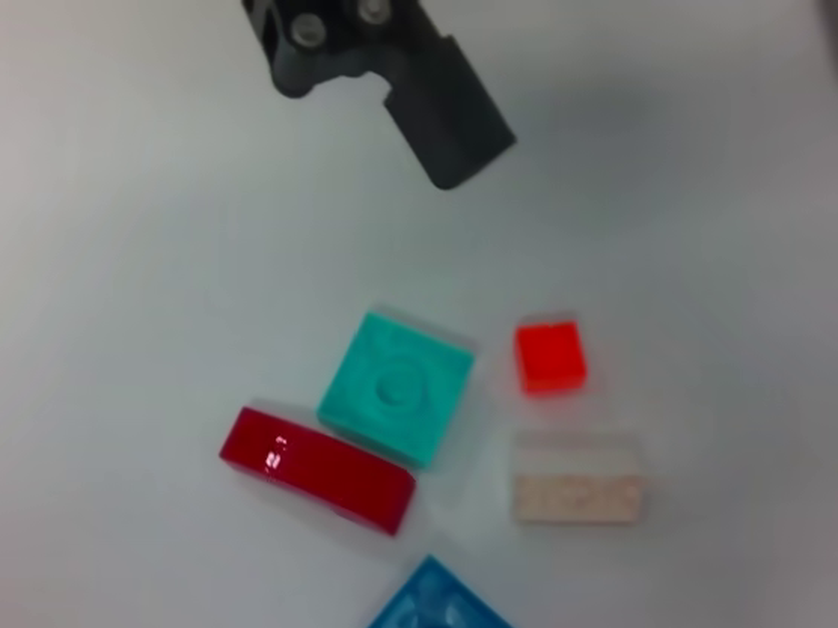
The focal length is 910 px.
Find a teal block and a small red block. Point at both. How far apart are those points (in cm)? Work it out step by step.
Teal block: at (391, 399), depth: about 23.5 cm
Small red block: at (371, 490), depth: about 22.7 cm
Offset in the image plane: about 2.3 cm
Depth offset = 23.5 - 22.7 = 0.8 cm
Distance = sqrt(offset in the image plane^2 + depth offset^2) = sqrt(2.3^2 + 0.8^2) = 2.4 cm
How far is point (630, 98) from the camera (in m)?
0.274
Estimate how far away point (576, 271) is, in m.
0.255
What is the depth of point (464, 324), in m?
0.252
